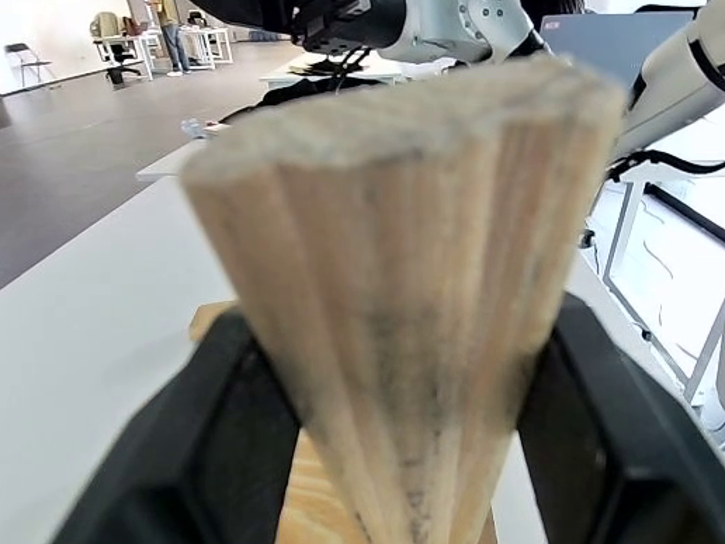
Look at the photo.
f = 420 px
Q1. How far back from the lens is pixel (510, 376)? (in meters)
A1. 0.067 m

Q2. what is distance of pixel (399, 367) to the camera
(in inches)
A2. 2.5 in

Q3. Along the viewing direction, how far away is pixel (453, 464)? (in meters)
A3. 0.080 m

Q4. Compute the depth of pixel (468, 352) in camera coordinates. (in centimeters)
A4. 6.2 cm

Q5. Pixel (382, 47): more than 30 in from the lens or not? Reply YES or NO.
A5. NO

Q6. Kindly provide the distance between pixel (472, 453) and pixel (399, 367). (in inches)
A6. 1.1 in

